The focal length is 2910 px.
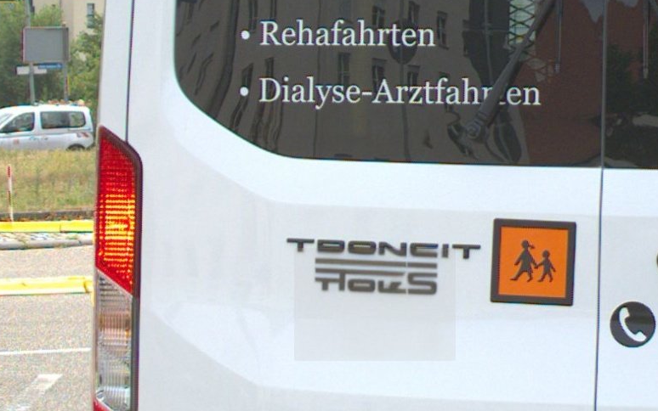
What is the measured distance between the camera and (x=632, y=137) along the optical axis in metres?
5.09

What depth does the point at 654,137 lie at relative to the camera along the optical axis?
16.6ft

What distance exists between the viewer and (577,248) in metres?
5.08

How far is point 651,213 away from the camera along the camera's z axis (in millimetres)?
5040

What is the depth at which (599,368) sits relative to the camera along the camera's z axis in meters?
5.07

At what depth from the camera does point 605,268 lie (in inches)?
198

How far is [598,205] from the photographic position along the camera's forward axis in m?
5.08

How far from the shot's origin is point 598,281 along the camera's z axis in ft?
16.6

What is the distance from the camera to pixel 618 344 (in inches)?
191
